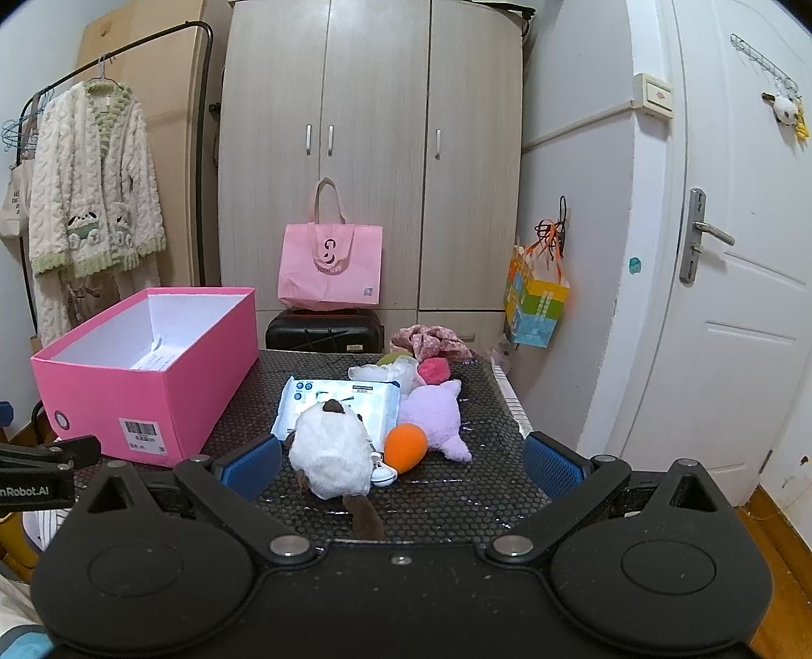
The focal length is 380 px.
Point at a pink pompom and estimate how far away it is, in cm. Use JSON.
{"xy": [435, 369], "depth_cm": 48.6}
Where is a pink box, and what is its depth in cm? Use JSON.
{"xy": [145, 376], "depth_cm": 27.5}
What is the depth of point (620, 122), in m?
0.619
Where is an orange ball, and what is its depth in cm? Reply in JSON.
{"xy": [407, 442], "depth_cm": 34.8}
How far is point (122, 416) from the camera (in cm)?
29.0
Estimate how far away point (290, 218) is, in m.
1.175
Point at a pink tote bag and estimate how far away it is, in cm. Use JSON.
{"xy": [331, 264], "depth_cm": 114.1}
